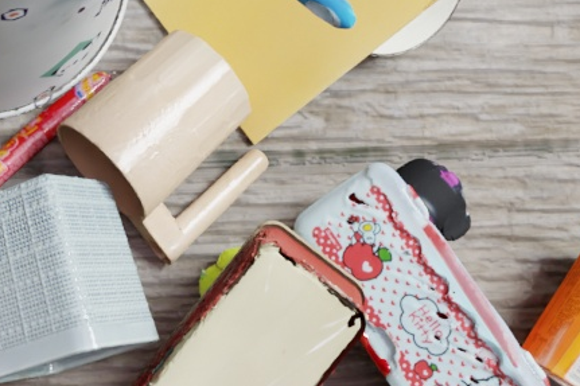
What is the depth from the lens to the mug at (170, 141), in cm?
82.5
